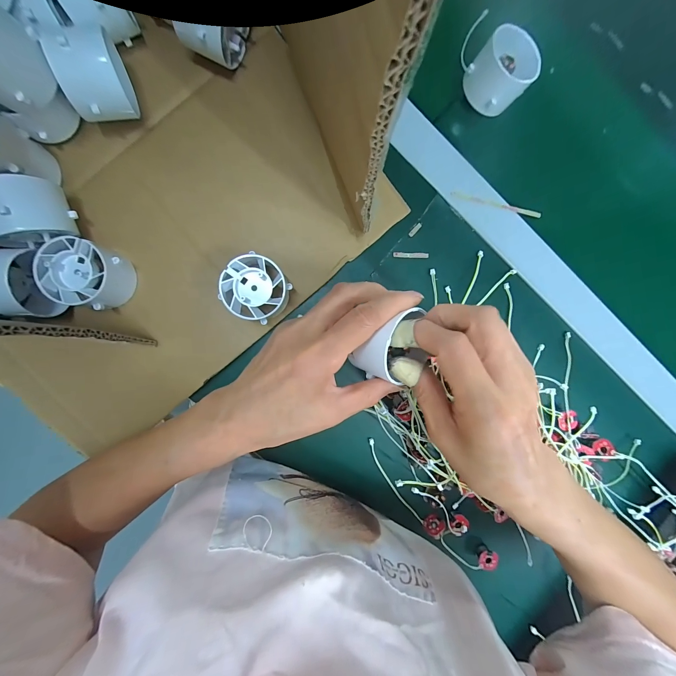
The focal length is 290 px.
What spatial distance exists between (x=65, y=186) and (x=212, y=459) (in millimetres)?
248

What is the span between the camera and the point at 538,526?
6.99 inches

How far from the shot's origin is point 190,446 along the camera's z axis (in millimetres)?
182

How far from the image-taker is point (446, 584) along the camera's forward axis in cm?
19.2

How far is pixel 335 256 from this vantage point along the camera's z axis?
0.258 m

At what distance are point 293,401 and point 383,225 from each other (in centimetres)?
17.9

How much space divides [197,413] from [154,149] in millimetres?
216

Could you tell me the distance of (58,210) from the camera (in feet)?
0.684

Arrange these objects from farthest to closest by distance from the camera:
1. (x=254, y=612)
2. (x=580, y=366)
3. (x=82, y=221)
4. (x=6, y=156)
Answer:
(x=580, y=366) → (x=82, y=221) → (x=6, y=156) → (x=254, y=612)

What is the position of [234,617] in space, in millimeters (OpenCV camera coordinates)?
(-43, 117, 122)

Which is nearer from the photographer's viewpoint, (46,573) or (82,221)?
(46,573)

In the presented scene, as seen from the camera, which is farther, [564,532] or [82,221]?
[82,221]

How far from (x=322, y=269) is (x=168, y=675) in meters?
0.243

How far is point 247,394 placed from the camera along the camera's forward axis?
0.174 m

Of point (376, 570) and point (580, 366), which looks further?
point (580, 366)

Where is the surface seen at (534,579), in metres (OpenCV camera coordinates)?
(0.212, 0.260, 0.313)

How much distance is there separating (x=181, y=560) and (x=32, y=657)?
6.2 centimetres

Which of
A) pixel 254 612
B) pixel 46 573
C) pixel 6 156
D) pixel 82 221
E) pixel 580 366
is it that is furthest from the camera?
pixel 580 366

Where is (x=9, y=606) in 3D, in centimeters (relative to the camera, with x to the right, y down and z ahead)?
(-15.4, 12.6, 13.7)

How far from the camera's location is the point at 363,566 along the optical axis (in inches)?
6.63

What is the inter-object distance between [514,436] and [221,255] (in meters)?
0.246

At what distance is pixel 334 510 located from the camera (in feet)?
0.697

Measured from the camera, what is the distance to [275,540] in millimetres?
169
